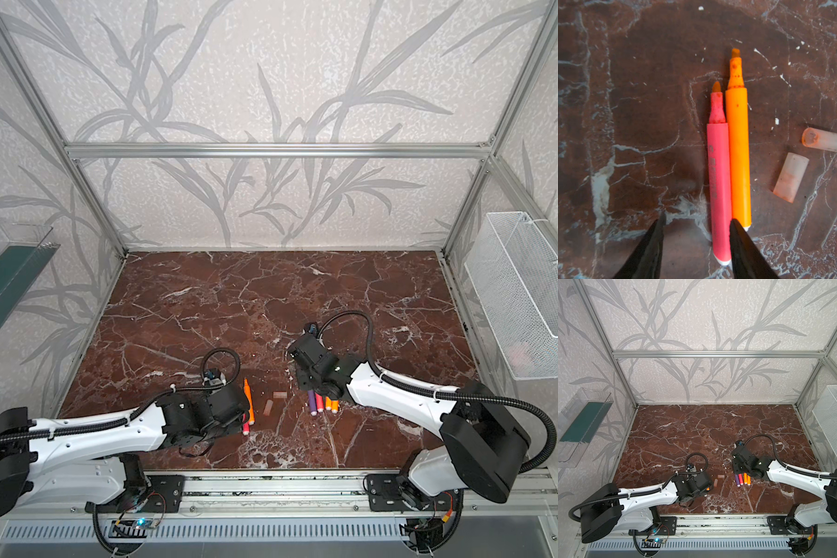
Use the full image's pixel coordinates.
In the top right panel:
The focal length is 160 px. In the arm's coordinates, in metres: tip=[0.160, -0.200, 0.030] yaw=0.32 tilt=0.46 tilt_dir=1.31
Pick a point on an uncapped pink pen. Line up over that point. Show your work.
Uncapped pink pen: at (719, 188)
Going straight down, the gripper lands at: (686, 208)
Gap right in the image: about 0.021 m
Gap up in the image: about 0.017 m
Image right, in the arm's axes = (cos(yaw), sin(yaw)) = (cos(0.32), sin(0.32)) = (0.949, 0.315)
Image up, in the arm's axes = (-sin(yaw), cos(yaw)) = (-0.315, 0.949)
Move = gap right * image right + gap up * image up = 0.021 * (0.949, 0.315) + 0.017 * (-0.315, 0.949) = (0.015, 0.023) m
Target = tip + move = (0.160, -0.200) + (0.015, 0.023) = (0.175, -0.177) m
Length of the move = sqrt(0.015^2 + 0.023^2) = 0.027 m
Lined up before the move (within 0.02 m)? 0.027 >= 0.02, so no
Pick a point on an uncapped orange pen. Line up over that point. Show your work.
Uncapped orange pen: at (739, 154)
Going straight down, the gripper lands at: (686, 208)
Gap right in the image: about 0.035 m
Gap up in the image: about 0.039 m
Image right, in the arm's axes = (cos(yaw), sin(yaw)) = (cos(0.32), sin(0.32)) = (0.949, 0.315)
Image up, in the arm's axes = (-sin(yaw), cos(yaw)) = (-0.315, 0.949)
Move = gap right * image right + gap up * image up = 0.035 * (0.949, 0.315) + 0.039 * (-0.315, 0.949) = (0.021, 0.048) m
Target = tip + move = (0.160, -0.200) + (0.021, 0.048) = (0.181, -0.152) m
Length of the move = sqrt(0.021^2 + 0.048^2) = 0.052 m
Lined up before the move (within 0.02 m)? 0.052 >= 0.02, so no
